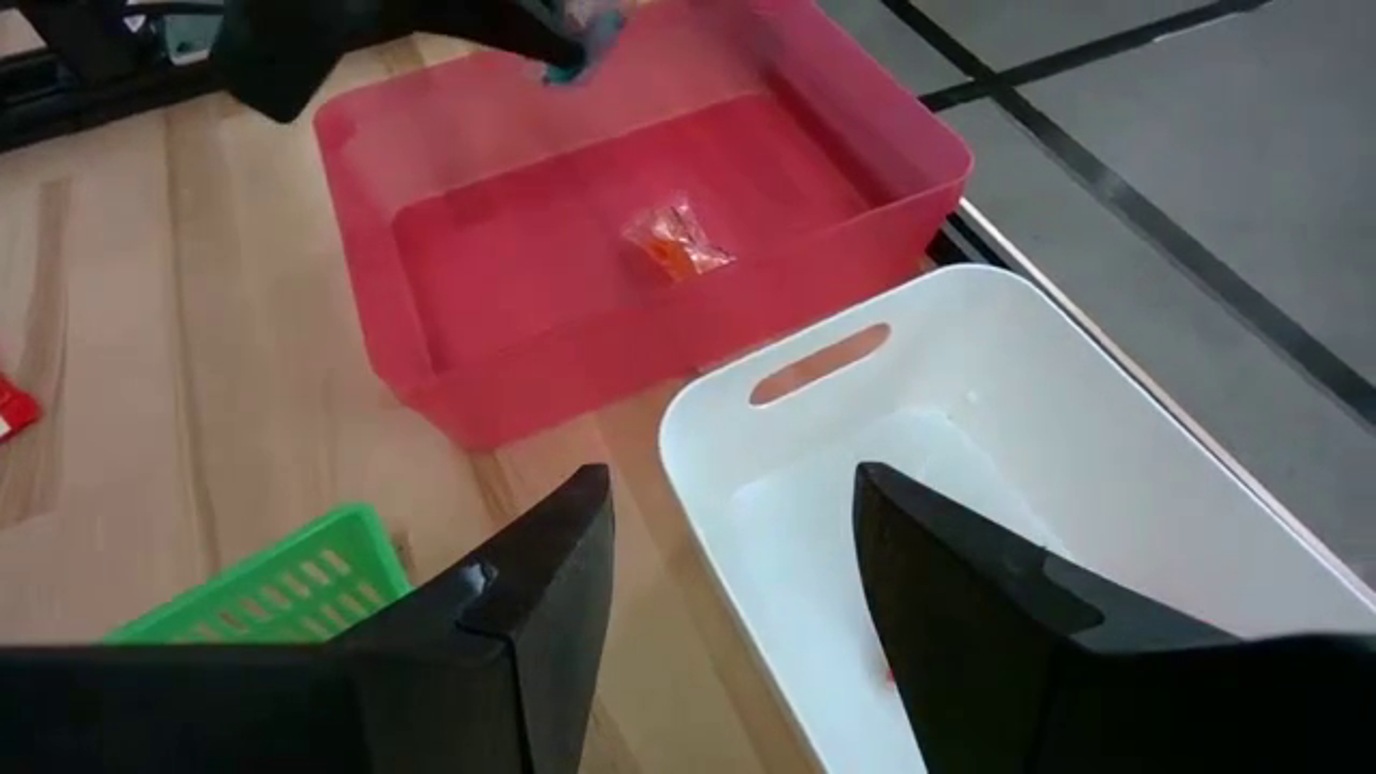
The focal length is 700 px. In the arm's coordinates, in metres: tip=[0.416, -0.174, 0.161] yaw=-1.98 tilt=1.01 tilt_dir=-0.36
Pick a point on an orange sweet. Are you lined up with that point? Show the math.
Orange sweet: at (671, 244)
Going straight down, the gripper lands at: (745, 723)
Gap right in the image ≈ -0.027 m
Gap up in the image ≈ 0.208 m
Image right, in the arm's axes = (cos(yaw), sin(yaw)) = (cos(-1.98), sin(-1.98)) = (-0.398, -0.917)
Image up, in the arm's axes = (-sin(yaw), cos(yaw)) = (0.917, -0.398)
Move = gap right · image right + gap up · image up = -0.027 · (-0.398, -0.917) + 0.208 · (0.917, -0.398) = (0.201, -0.058) m
New position = tip + move = (0.416, -0.174) + (0.201, -0.058) = (0.617, -0.232) m
Distance to move = √(0.201² + (-0.058)²) = 0.209 m
Lined up (within 0.02 m)? 0.209 ≥ 0.02, so no
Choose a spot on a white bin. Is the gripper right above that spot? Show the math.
White bin: at (1011, 431)
Going straight down, the gripper lands at: (745, 723)
Gap right in the image ≈ 0.106 m
Gap up in the image ≈ 0.096 m
Image right, in the arm's axes = (cos(yaw), sin(yaw)) = (cos(-1.98), sin(-1.98)) = (-0.398, -0.917)
Image up, in the arm's axes = (-sin(yaw), cos(yaw)) = (0.917, -0.398)
Move = gap right · image right + gap up · image up = 0.106 · (-0.398, -0.917) + 0.096 · (0.917, -0.398) = (0.046, -0.135) m
New position = tip + move = (0.416, -0.174) + (0.046, -0.135) = (0.462, -0.309) m
Distance to move = √(0.046² + (-0.135)²) = 0.143 m
Lined up (within 0.02 m)? 0.143 ≥ 0.02, so no
